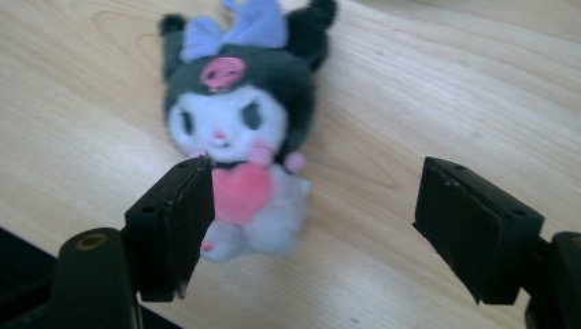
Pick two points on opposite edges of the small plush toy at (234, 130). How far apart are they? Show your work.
Physical span ≈ 6.5 cm
Edges: (169, 130), (308, 130)
Span in pixels = 308 - 169 = 139 px
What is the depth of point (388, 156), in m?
0.17
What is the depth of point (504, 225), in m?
0.07
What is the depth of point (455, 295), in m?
0.17
